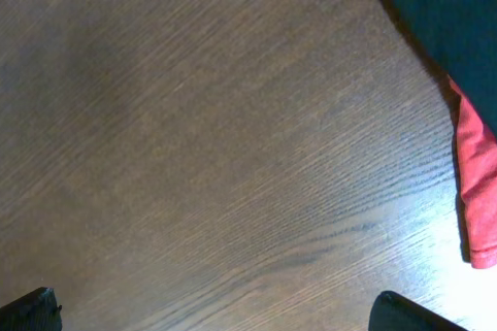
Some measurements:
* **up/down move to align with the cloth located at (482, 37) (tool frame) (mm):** 69 up
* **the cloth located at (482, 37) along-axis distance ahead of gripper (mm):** 150
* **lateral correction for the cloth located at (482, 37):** right
